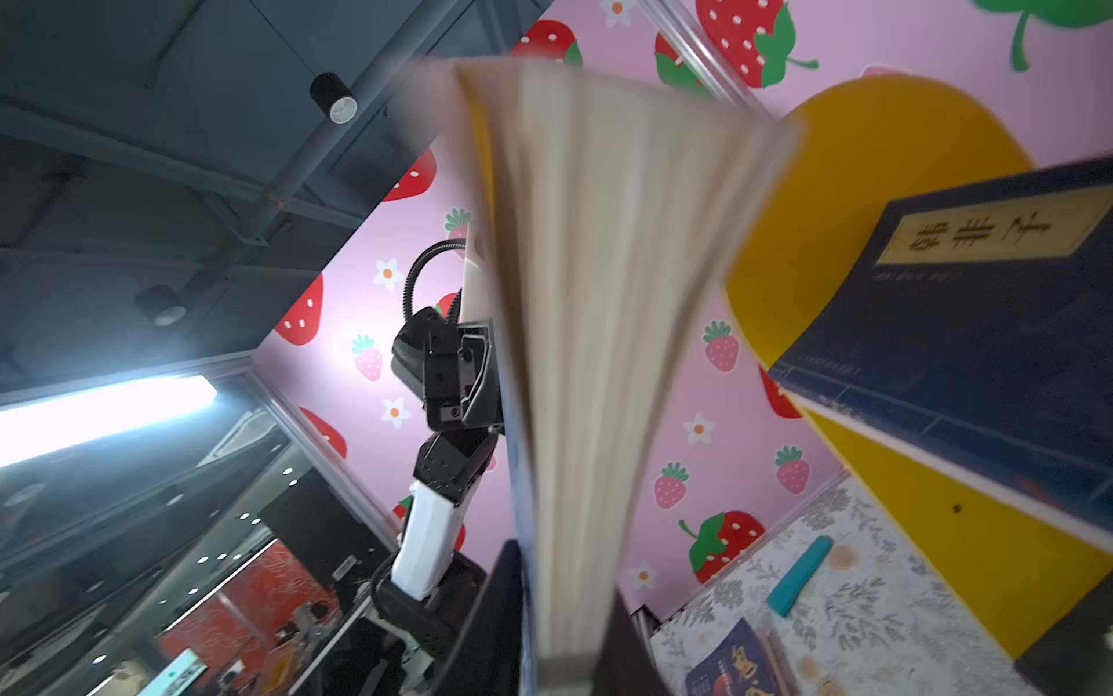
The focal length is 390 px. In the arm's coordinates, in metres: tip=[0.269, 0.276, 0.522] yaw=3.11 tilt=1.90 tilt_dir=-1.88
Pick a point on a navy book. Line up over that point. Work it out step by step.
Navy book: pixel (956, 349)
Spot straight below the gripper: below the picture
Error right in the picture ~ 0.157 m
Error up in the picture ~ 0.063 m
Picture right, in the arm's axes = (cos(yaw), sin(yaw)) = (cos(3.11), sin(3.11)) = (-1.000, 0.032)
Picture up, in the arm's axes = (-sin(yaw), cos(yaw)) = (-0.032, -1.000)
Move = error right * picture right + error up * picture up = 0.157 * (-1.000, 0.032) + 0.063 * (-0.032, -1.000) = (-0.159, -0.058) m
New position = tip + move = (0.269, 0.276) + (-0.159, -0.058) = (0.110, 0.218) m
Distance to move = sqrt((-0.159)**2 + (-0.058)**2) = 0.169 m
Lined up before moving (within 0.02 m)? 0.169 >= 0.02, so no
